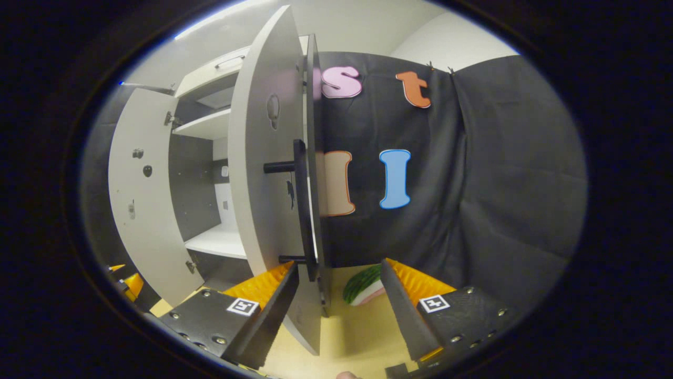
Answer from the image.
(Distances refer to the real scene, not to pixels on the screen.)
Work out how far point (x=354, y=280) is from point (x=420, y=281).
approx. 0.569 m
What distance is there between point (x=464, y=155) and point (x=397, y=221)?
approx. 0.541 m
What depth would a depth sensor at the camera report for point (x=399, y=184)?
approx. 0.720 m
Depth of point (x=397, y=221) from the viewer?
approx. 0.754 m
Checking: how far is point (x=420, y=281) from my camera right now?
approx. 0.096 m
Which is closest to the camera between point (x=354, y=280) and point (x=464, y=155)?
point (x=354, y=280)
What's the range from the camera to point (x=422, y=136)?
approx. 0.679 m
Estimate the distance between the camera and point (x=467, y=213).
approx. 0.689 m
